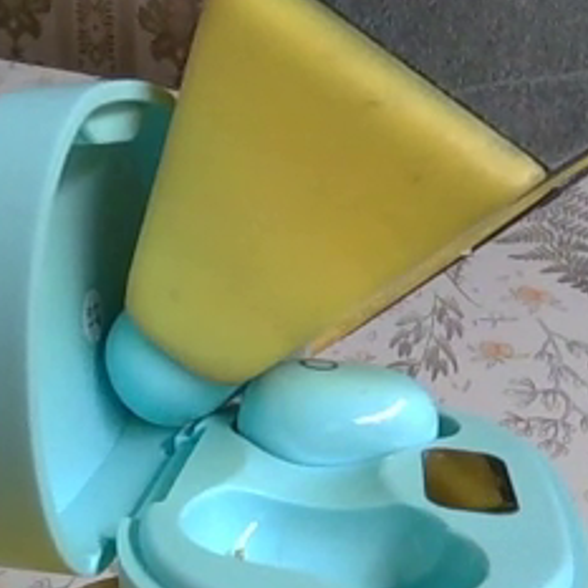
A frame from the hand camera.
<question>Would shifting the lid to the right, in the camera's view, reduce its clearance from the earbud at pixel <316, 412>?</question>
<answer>yes</answer>
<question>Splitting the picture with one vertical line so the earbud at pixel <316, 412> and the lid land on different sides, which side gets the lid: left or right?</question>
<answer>left</answer>
